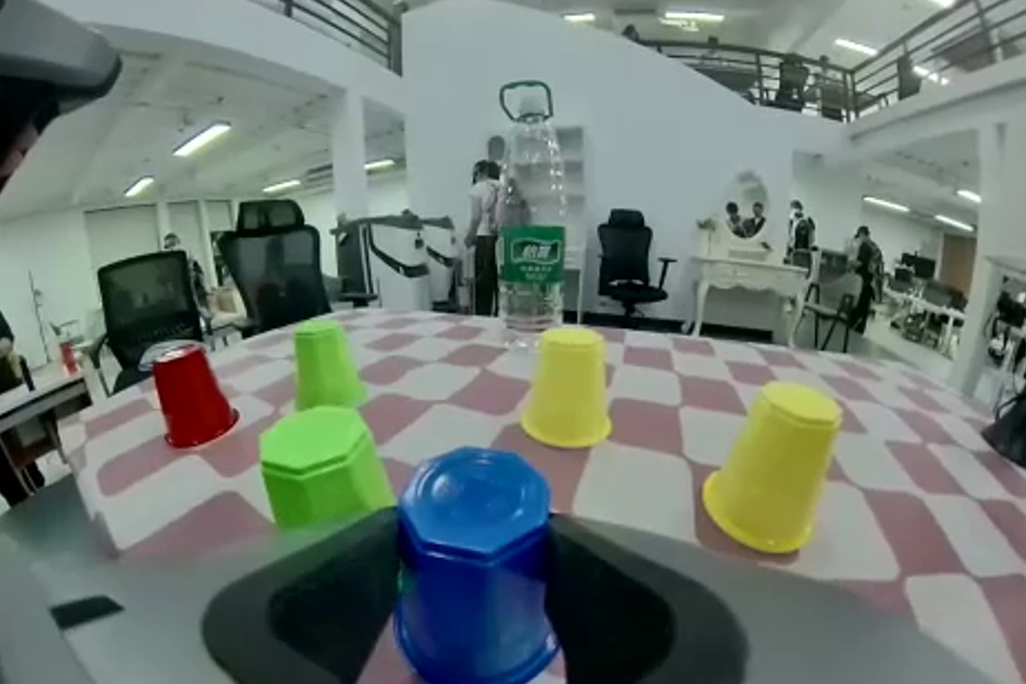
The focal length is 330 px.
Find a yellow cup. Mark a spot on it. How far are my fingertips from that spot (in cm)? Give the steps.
Where the fingertips would meet: at (453, 512), depth ~ 10.7 cm
Yellow cup: at (562, 414), depth ~ 24.1 cm
Ahead = object depth - fingertip depth = 24.1 - 10.7 = 13.4 cm
Right of the fingertips ~ 7.3 cm
Down from the fingertips ~ -0.9 cm
Total distance = sqrt(ahead**2 + right**2 + down**2) = sqrt(13.4**2 + 7.3**2 + (-0.9)**2) = 15.3 cm
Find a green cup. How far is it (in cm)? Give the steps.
Location: (327, 378)
Edges: (297, 365), (352, 363)
Span in the image = sqrt((352 - 297)**2 + (365 - 363)**2) = 55 px
True span ~ 5.1 cm
Distance = focal length * true span / span in the image = 330 * 5.1 / 55 = 30.6 cm
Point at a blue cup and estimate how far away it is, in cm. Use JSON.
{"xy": [474, 631], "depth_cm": 7.2}
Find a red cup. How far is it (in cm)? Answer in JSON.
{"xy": [198, 414], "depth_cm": 23.8}
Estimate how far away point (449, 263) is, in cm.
323.6
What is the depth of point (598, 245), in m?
3.00
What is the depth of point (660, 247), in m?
2.83
